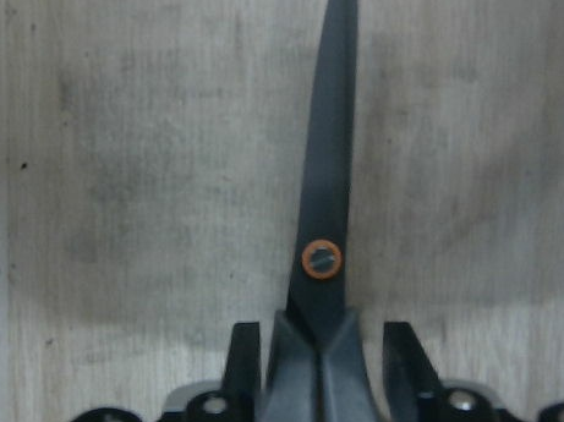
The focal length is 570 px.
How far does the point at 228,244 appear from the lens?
161mm

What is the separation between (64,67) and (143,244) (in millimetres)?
54

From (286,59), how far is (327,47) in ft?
0.044

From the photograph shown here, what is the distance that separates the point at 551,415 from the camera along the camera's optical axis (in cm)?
11.0

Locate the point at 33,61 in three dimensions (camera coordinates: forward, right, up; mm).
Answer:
(155, -69, 41)

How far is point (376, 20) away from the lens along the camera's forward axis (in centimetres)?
16.3

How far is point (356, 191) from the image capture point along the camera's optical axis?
0.537ft

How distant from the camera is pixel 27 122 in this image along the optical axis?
0.511ft

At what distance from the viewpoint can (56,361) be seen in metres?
0.159

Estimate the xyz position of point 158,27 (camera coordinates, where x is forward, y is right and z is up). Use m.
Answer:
(0.158, -0.035, 0.052)

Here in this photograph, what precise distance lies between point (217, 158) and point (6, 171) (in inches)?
2.27

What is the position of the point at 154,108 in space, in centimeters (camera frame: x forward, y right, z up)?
(15.8, -3.6, 2.9)

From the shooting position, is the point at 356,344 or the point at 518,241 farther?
the point at 518,241

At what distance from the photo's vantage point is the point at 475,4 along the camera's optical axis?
16.5 centimetres

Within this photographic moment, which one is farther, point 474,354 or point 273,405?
point 474,354

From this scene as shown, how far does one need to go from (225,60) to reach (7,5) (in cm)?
6.1

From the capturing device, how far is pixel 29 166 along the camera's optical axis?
156 millimetres

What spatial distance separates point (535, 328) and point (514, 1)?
98 mm

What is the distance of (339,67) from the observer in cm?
15.2

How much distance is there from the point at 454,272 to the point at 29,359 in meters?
0.123
